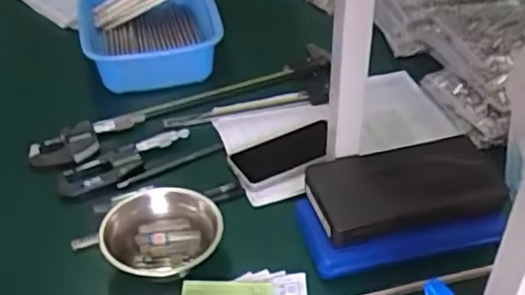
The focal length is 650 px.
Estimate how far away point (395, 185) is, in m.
0.71
